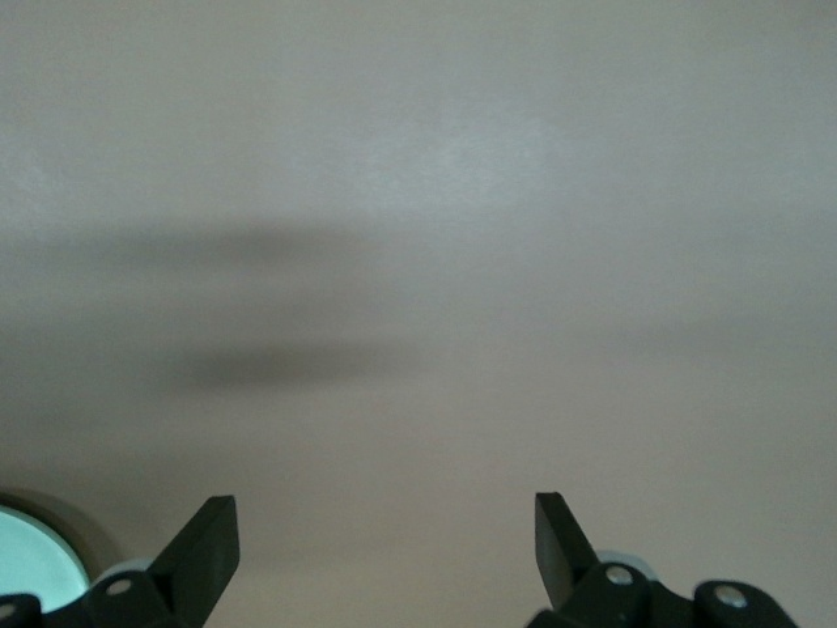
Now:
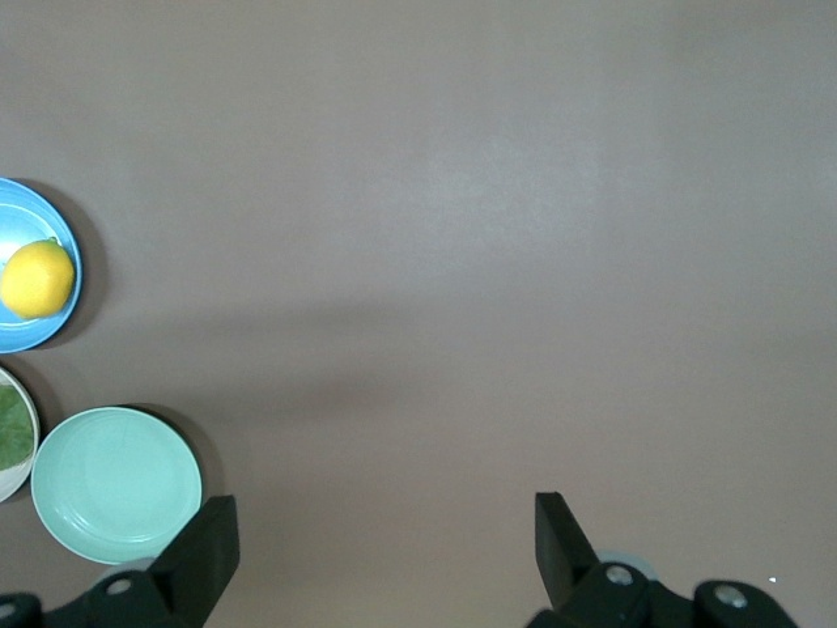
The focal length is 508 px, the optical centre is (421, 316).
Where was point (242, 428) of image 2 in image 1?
[152, 520]
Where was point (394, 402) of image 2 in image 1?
[369, 486]
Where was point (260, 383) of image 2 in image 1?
[179, 461]
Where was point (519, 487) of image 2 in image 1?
[527, 588]
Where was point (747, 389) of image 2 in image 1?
[817, 470]
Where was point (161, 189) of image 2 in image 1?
[12, 170]
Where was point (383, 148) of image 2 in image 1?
[370, 129]
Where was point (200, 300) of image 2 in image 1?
[84, 343]
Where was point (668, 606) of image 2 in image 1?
on the gripper
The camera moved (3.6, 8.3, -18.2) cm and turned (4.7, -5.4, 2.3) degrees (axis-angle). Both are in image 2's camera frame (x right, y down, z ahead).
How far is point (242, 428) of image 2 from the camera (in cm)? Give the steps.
Match in image 1: (152, 520)
Lens distortion: small
With the camera's turn undone = (152, 520) rotated by (-4.7, 5.4, -2.3) degrees = (211, 570)
Disparity in y = 570 - 428 = 142 px
Pixels from centre = 570 - 316 = 254 px
Depth = (focal length · move down - pixels from centre · move ahead) / disparity = (508 · 8.3 - 254 · (-18.2)) / 142 = (4216.4 - (-4622.8)) / 142 = 8839.2 / 142 = 62.2 cm
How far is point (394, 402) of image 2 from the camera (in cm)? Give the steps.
Match in image 1: (369, 486)
Lens distortion: small
With the camera's turn undone = (369, 486) rotated by (-4.7, 5.4, -2.3) degrees = (424, 534)
Disparity in y = 534 - 402 = 132 px
Pixels from centre = 534 - 316 = 218 px
Depth = (focal length · move down - pixels from centre · move ahead) / disparity = (508 · 8.3 - 218 · (-18.2)) / 132 = (4216.4 - (-3967.6)) / 132 = 8184 / 132 = 62.0 cm
